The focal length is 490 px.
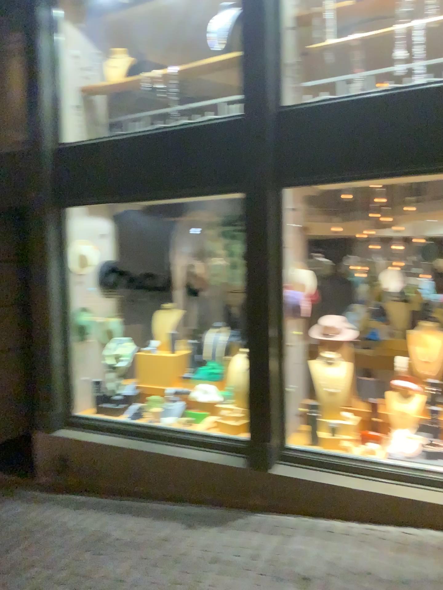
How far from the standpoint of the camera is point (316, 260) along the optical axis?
3.83m

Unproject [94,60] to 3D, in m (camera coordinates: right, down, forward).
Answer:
(-1.14, -2.08, 4.47)

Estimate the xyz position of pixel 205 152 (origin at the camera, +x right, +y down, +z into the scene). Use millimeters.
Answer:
(-111, -995, 3580)

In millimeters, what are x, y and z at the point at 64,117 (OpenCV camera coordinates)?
(-1320, -1449, 4160)

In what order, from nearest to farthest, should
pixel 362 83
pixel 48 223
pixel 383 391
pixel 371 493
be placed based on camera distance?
pixel 371 493 → pixel 383 391 → pixel 48 223 → pixel 362 83

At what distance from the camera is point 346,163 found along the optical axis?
3119 mm

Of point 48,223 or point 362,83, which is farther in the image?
point 362,83

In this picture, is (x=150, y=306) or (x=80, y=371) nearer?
(x=80, y=371)

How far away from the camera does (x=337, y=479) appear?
10.2 feet

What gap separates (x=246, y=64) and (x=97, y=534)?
3.27 meters

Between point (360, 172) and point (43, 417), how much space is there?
131 inches

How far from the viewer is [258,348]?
3.38m

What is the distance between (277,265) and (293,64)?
4.54 feet

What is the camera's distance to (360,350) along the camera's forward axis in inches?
144

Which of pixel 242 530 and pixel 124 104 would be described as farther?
pixel 124 104

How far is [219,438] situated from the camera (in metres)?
3.66

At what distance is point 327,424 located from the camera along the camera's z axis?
3453mm

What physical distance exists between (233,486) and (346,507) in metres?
0.79

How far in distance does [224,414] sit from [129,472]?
87cm

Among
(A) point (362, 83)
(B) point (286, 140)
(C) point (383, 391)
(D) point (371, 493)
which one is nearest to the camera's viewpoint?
(D) point (371, 493)

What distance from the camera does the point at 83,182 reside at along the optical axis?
4129mm

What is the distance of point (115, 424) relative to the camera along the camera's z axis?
4.09 metres

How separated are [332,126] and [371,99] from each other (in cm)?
28
